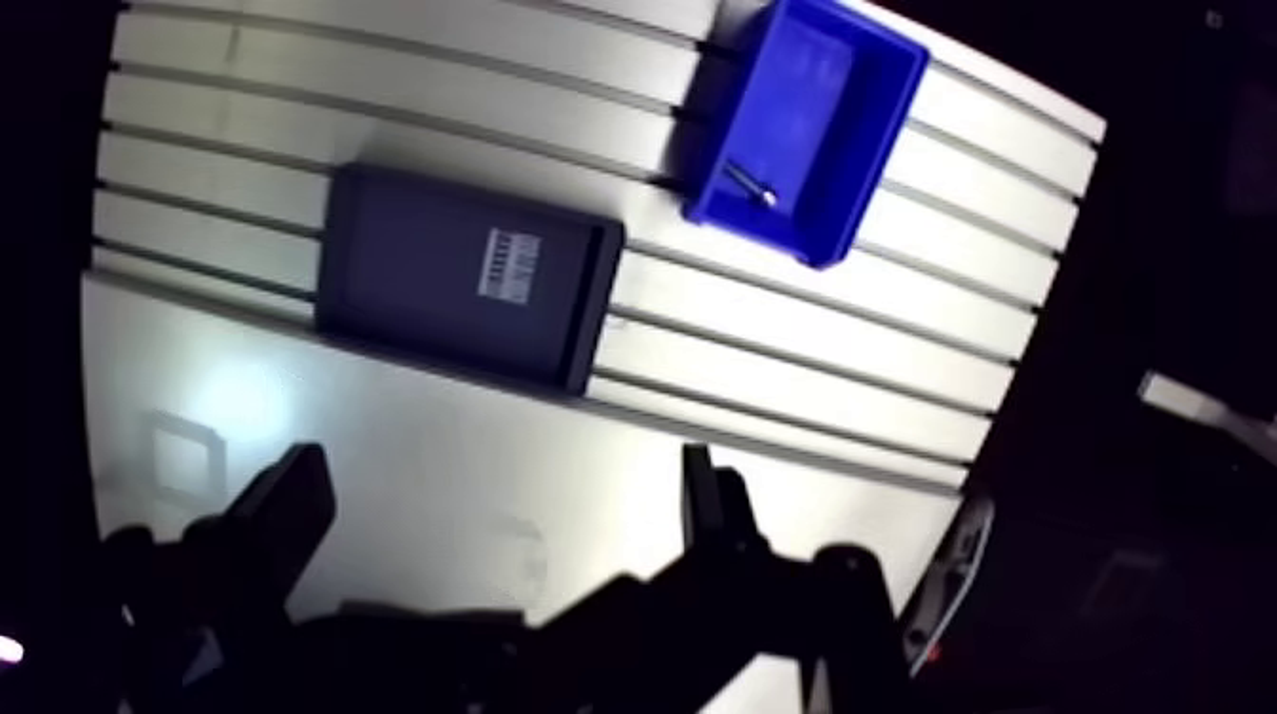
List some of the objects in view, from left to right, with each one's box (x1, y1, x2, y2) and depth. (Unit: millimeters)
dark gray plastic box: [315, 165, 625, 395]; 516 mm
blue plastic bin: [684, 0, 927, 268]; 474 mm

